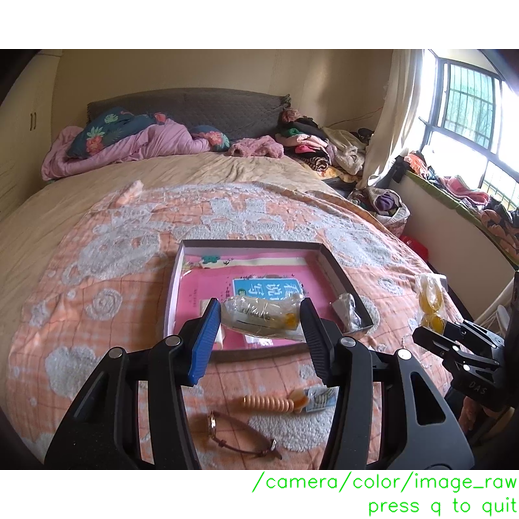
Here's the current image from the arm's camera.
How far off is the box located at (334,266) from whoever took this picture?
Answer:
38.5 cm
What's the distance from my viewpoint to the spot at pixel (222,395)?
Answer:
19.3 cm
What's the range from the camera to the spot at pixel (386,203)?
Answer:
133.1 cm
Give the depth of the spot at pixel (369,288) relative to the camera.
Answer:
37.5 cm
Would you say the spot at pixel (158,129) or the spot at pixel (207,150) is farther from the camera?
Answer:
the spot at pixel (207,150)
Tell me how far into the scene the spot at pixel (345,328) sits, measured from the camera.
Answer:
27.8 cm
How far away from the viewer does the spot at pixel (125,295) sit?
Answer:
27.4 cm
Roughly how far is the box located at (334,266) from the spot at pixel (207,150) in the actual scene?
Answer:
130.6 cm
